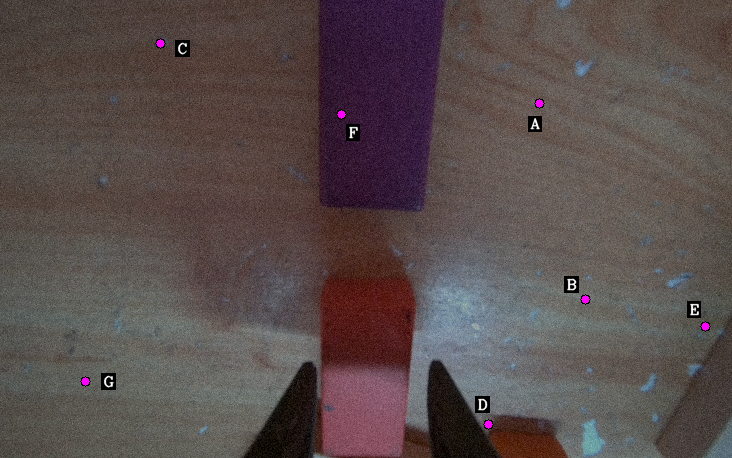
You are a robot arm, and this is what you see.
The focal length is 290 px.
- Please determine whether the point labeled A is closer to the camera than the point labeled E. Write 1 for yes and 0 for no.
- 1
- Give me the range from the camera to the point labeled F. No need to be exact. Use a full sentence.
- The point labeled F appears at a camera distance of 0.07 meters.
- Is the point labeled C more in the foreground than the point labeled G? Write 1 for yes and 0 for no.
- 1
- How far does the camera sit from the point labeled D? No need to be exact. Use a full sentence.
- The photo places the point labeled D at a depth of 0.13 meters.
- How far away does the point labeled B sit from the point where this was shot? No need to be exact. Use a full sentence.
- The camera is separated from the point labeled B by 0.11 meters.
